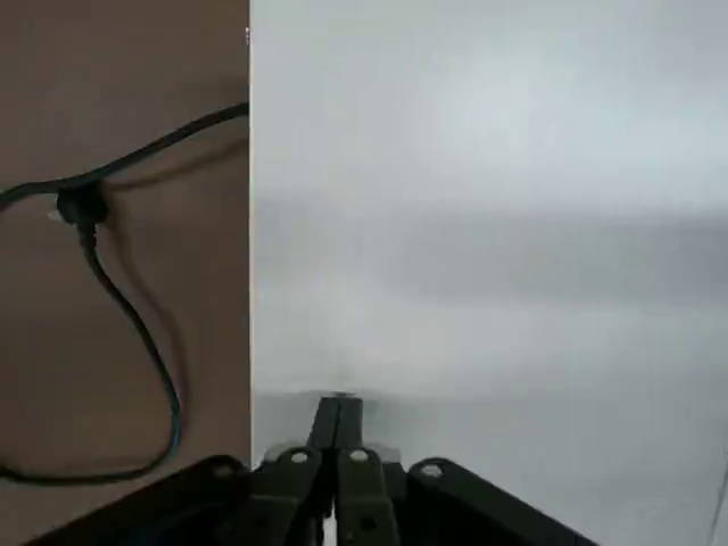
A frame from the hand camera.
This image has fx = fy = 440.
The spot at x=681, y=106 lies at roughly 13.4 centimeters from the camera.
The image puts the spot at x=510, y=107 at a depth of 13.3 centimeters.
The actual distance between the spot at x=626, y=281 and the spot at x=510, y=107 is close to 6.9 centimeters.
